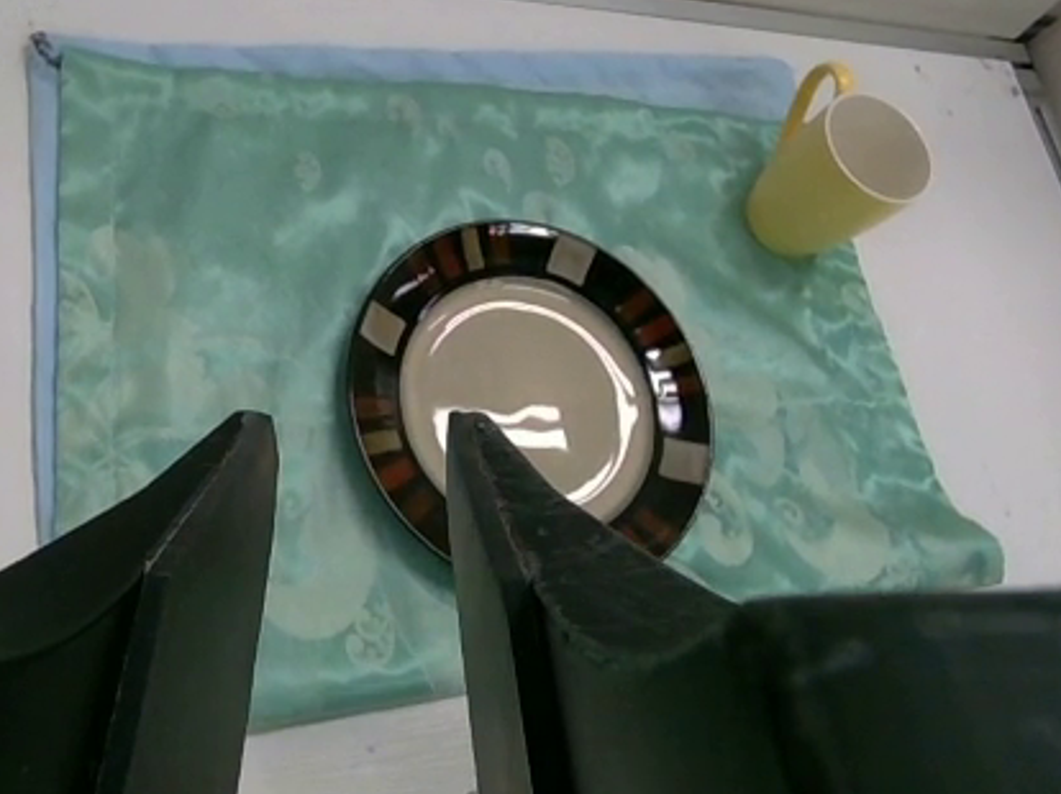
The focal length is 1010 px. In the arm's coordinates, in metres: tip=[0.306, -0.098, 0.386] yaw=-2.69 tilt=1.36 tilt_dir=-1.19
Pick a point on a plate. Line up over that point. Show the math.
Plate: at (529, 390)
Going straight down, the gripper lands at: (152, 692)
Offset right in the picture ≈ 0.197 m
Offset up in the picture ≈ 0.171 m
Picture right, in the arm's axes = (cos(yaw), sin(yaw)) = (cos(-2.69), sin(-2.69)) = (-0.900, -0.436)
Picture up, in the arm's axes = (-sin(yaw), cos(yaw)) = (0.436, -0.900)
Move = offset right × picture right + offset up × picture up = 0.197 × (-0.900, -0.436) + 0.171 × (0.436, -0.900) = (-0.103, -0.240) m
Goal = tip + move = (0.306, -0.098) + (-0.103, -0.240) = (0.203, -0.338) m
Distance to move = √((-0.103)² + (-0.240)²) = 0.261 m
Lined up already (within 0.02 m)? 0.261 ≥ 0.02, so no
